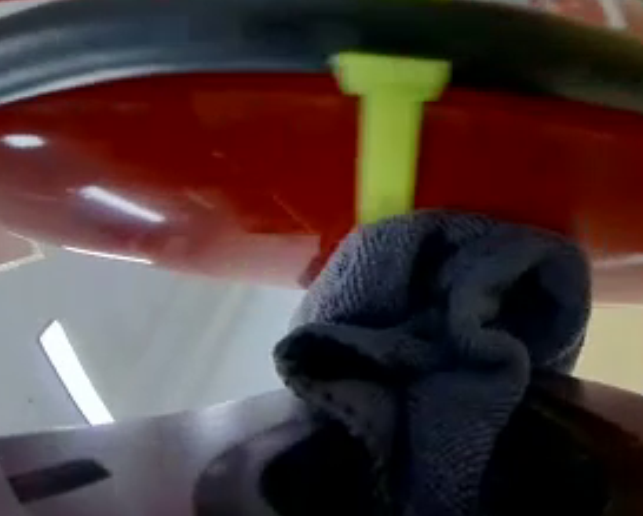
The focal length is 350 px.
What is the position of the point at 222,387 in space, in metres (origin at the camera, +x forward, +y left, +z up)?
(4.876, 1.332, -1.687)

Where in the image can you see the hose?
(408, 29)

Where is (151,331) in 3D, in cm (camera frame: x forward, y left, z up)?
(495.4, 227.8, -99.4)

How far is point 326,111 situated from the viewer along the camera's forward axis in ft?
0.268

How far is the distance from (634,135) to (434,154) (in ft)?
0.189

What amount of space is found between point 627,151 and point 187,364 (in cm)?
508.0

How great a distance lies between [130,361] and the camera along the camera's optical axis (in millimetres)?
4513

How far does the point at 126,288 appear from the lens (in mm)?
4459

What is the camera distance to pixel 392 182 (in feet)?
0.274

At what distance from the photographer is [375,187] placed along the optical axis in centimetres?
8.5

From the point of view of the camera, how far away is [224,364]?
514.9 centimetres

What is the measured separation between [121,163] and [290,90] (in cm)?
5.6

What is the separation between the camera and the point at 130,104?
0.093m

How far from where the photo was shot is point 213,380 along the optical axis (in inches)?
194.64
